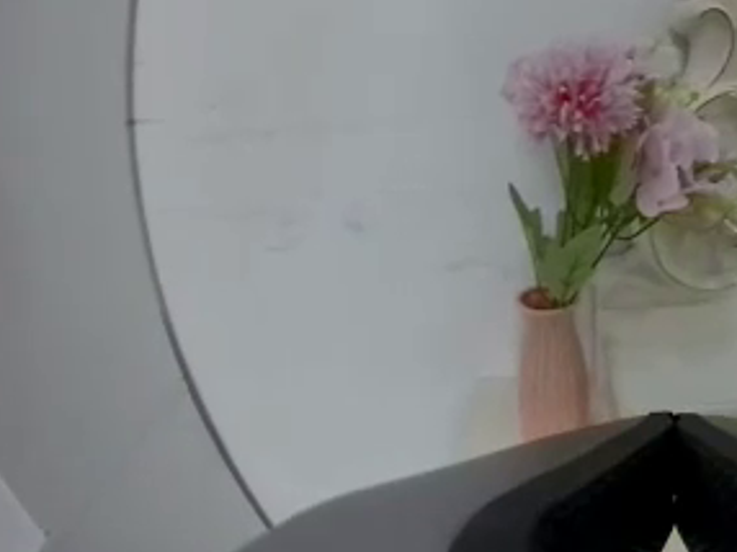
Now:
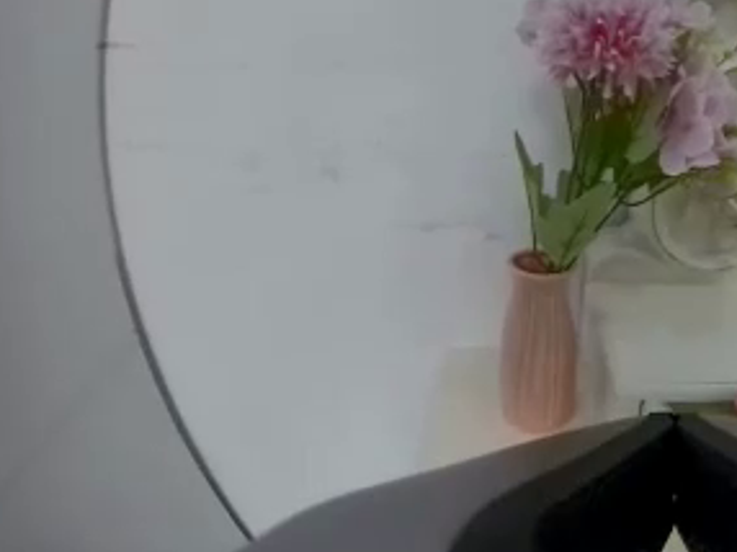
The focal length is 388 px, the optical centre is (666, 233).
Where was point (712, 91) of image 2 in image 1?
[678, 135]
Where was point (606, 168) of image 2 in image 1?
[598, 207]
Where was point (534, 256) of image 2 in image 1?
[540, 293]
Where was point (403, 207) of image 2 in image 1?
[421, 252]
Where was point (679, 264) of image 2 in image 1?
[682, 286]
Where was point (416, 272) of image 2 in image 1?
[438, 309]
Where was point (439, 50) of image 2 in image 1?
[439, 105]
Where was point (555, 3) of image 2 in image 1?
[525, 73]
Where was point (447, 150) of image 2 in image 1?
[456, 197]
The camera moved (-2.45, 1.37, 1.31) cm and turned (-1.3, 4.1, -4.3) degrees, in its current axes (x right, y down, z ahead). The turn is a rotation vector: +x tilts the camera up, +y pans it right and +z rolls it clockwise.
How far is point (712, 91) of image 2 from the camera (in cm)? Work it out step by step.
Same point in image 1: (678, 135)
Lens distortion: small
With the camera's turn undone = (678, 135) rotated by (1.3, -4.1, 4.3) degrees = (658, 126)
Parallax in x = 658 - 712 = -54 px
Pixels from centre = 658 - 666 = -8 px
Depth = (focal length * move right - pixels from centre * move ahead) / parallax = (388 * (-2.45) - (-8) * 1.31) / (-54) = (-950.6 - (-10.48)) / (-54) = -940.12 / (-54) = 17.4 cm
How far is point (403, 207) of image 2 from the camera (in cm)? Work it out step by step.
Same point in image 1: (421, 252)
Lens distortion: too large to triangulate
Estimated depth ~ 27.8 cm
